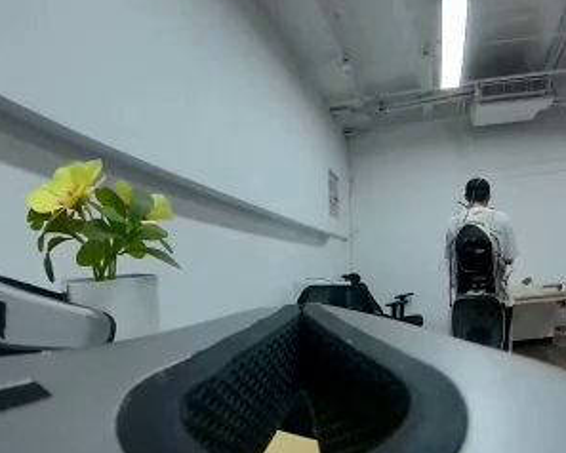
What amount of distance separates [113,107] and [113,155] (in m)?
0.199

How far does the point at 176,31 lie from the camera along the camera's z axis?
4.059 ft

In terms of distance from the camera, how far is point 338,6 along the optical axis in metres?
2.096

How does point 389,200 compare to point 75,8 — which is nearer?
point 75,8

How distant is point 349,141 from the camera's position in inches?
165.93

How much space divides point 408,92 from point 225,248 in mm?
2650

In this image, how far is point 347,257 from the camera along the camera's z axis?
13.071 feet

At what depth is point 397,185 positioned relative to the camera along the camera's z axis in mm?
3851

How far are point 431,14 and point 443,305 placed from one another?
11.224ft

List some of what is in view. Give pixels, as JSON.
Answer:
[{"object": "flower", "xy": [94, 216]}]

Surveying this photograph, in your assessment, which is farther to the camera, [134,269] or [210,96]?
[210,96]

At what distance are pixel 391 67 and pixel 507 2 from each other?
1.462 meters

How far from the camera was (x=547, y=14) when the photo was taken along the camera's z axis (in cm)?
178.2

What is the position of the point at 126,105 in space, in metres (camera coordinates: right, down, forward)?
(-0.658, -0.475, 1.048)

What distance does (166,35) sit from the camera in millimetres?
1182

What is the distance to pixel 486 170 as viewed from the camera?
10.765ft

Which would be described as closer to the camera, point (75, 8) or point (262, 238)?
point (75, 8)

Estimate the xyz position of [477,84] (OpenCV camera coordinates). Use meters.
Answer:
(2.269, -1.561, 2.652)
